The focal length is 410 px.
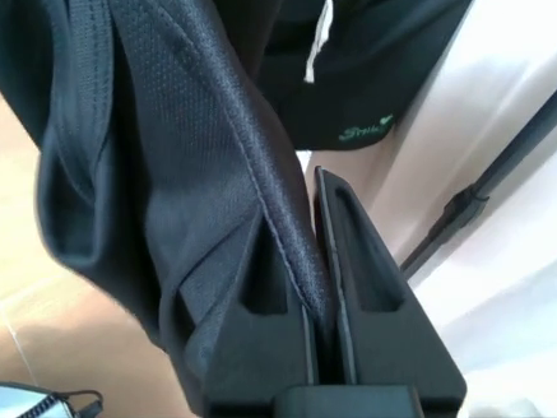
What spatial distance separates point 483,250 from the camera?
710 mm

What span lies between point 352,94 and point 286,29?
150 millimetres

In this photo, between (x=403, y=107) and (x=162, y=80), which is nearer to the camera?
(x=162, y=80)

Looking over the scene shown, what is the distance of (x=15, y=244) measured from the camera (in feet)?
3.838

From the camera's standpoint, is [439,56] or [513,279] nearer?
[439,56]

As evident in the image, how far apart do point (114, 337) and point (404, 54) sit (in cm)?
97.0

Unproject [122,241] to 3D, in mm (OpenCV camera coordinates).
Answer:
(-61, 13, 160)

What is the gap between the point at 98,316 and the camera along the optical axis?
110.0cm

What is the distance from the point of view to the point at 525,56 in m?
0.541

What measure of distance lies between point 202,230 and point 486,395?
1.025 meters

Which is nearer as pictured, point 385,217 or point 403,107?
point 403,107

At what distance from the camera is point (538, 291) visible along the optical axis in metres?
0.709

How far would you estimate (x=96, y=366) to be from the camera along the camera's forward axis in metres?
1.038

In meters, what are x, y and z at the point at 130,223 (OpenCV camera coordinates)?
(-0.056, 0.005, 0.156)

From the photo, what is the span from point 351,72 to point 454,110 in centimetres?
18.0

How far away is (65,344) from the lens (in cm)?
105.1

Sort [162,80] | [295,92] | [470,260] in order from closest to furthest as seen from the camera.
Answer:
[162,80] → [295,92] → [470,260]

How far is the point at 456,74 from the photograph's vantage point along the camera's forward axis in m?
0.570

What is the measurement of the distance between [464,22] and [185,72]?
1.731 ft

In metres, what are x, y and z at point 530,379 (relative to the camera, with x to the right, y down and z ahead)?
(0.476, 0.321, 0.776)

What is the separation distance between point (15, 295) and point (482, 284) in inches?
45.30

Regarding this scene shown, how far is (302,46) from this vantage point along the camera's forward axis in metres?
0.543

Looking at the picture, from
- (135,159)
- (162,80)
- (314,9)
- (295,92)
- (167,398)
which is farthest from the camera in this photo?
(167,398)
